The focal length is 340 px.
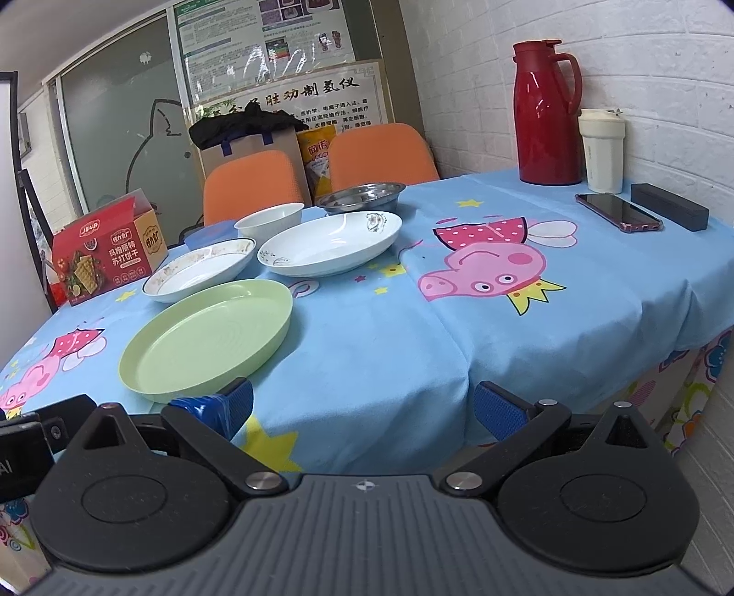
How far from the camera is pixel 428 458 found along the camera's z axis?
20.0cm

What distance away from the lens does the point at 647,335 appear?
0.709 ft

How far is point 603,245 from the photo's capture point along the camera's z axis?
1.037 feet

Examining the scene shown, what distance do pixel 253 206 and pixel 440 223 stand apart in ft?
2.60

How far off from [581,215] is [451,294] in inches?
11.16

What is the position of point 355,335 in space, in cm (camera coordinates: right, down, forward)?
(-0.9, 2.9, 26.7)

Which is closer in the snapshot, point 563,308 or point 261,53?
point 563,308

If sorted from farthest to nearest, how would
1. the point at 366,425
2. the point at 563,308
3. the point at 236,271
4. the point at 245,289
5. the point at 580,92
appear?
the point at 580,92
the point at 236,271
the point at 245,289
the point at 563,308
the point at 366,425

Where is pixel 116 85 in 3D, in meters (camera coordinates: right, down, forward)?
(-1.281, -1.085, 1.144)

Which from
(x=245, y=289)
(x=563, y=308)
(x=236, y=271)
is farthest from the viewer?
(x=236, y=271)

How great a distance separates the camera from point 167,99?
4.103ft

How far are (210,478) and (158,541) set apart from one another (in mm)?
18

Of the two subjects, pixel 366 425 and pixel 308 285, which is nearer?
pixel 366 425

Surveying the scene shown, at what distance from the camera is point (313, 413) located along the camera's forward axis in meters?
0.20

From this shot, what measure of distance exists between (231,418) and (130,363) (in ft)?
0.79

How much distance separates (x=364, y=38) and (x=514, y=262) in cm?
148.8

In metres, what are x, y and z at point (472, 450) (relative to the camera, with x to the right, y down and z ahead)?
(0.071, 0.104, 0.208)

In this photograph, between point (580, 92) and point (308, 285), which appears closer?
point (308, 285)

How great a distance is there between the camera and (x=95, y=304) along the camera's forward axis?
0.49 m

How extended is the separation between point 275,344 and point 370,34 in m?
1.59

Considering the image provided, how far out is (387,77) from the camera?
135.5 centimetres

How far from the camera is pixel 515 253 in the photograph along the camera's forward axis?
0.34 metres

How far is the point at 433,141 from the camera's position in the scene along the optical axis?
4.671 feet
